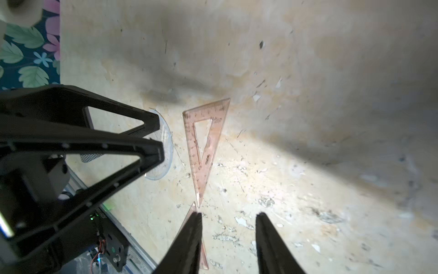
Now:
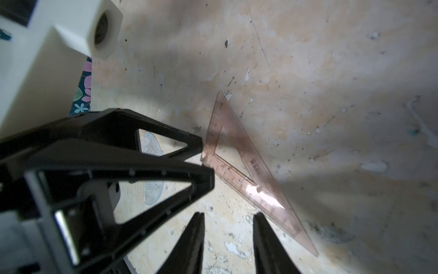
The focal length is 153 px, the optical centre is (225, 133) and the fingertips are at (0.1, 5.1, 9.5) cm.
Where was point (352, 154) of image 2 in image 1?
[355, 166]
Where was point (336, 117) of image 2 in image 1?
[351, 137]
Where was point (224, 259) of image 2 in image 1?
[233, 229]
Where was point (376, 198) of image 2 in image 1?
[364, 197]
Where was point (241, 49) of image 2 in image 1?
[276, 56]
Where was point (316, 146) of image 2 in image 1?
[330, 155]
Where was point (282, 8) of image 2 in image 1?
[324, 31]
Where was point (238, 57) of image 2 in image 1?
[272, 63]
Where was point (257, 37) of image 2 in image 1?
[295, 49]
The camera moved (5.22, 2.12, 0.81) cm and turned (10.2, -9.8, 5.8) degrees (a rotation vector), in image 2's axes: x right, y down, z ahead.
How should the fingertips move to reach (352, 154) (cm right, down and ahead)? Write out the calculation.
In image 1: (355, 166)
Lens distortion: small
With the camera's turn undone = (355, 166) rotated by (-10.2, 9.8, -5.8) degrees = (423, 187)
Shift in x = 423 - 352 = 71 px
Pixels from centre = 423 - 225 = 198 px
Depth = (focal length * move right - pixels from centre * move ahead) / shift = (153 * 5.22 - 198 * 0.81) / 71 = (798.66 - 160.38) / 71 = 638.28 / 71 = 9.0 cm
Right of the camera = (x - centre x) * depth / focal length = (352 - 225) * 9.0 / 153 = 7.5 cm
Down from the camera = (y - centre y) * depth / focal length = (154 - 133) * 9.0 / 153 = 1.2 cm
Offset = (right, down, depth) - fingertips = (7.5, 1.2, 9.0) - (0.1, 5.1, 9.5) = (7.4, -3.9, -0.5) cm
Between the fingers? no
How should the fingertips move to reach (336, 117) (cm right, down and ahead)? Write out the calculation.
In image 1: (351, 137)
Lens distortion: small
With the camera's turn undone = (351, 137) rotated by (-10.2, 9.8, -5.8) degrees = (406, 151)
Shift in x = 406 - 336 = 70 px
Pixels from centre = 406 - 225 = 181 px
Depth = (focal length * move right - pixels from centre * move ahead) / shift = (153 * 5.22 - 181 * 0.81) / 70 = (798.66 - 146.61) / 70 = 652.05 / 70 = 9.3 cm
Right of the camera = (x - centre x) * depth / focal length = (336 - 225) * 9.3 / 153 = 6.7 cm
Down from the camera = (y - centre y) * depth / focal length = (117 - 133) * 9.3 / 153 = -1.0 cm
Offset = (right, down, depth) - fingertips = (6.7, -1.0, 9.3) - (0.1, 5.1, 9.5) = (6.6, -6.1, -0.2) cm
Between the fingers? no
